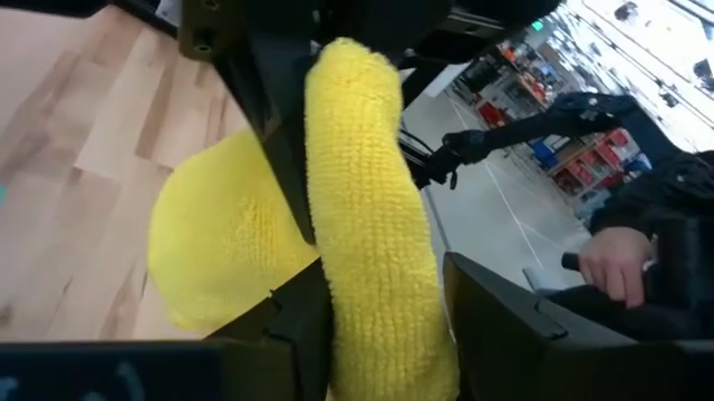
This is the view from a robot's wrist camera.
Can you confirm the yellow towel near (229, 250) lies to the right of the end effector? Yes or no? No
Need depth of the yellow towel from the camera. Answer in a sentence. The picture puts the yellow towel at a depth of 0.128 metres.
